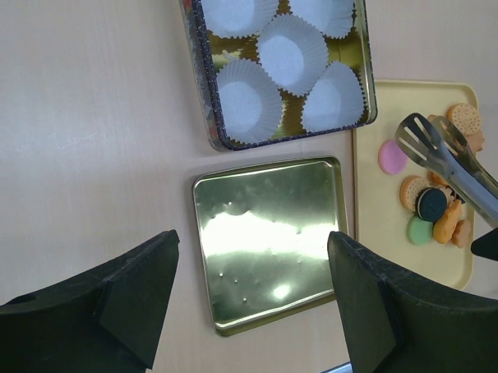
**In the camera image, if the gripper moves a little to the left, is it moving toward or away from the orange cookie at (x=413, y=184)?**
away from

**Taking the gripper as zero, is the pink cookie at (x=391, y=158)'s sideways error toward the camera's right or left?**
right

